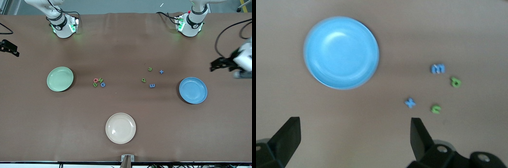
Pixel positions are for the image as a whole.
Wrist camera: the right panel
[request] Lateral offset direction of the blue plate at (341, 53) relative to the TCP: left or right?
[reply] left
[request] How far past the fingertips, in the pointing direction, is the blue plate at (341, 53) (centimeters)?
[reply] 37.1
